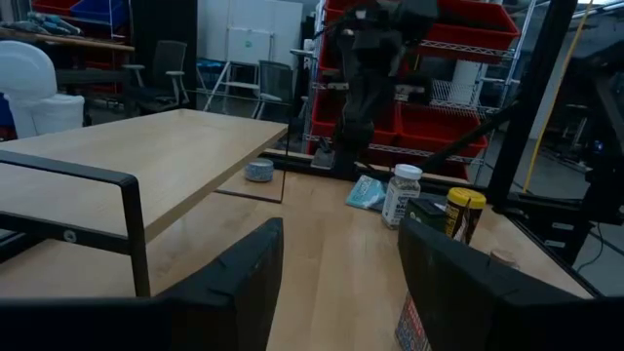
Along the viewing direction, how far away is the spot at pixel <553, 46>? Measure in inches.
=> 22.6 inches or so.
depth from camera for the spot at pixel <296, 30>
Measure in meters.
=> It's roughly 3.600 meters from the lens.
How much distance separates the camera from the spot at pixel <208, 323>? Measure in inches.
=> Around 1.9 inches.
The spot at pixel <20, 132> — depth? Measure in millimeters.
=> Looks like 2275 millimeters.
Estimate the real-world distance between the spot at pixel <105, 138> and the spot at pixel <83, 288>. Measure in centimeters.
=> Straight line: 15.4 centimeters.
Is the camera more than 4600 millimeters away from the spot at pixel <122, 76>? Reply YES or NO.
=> NO.
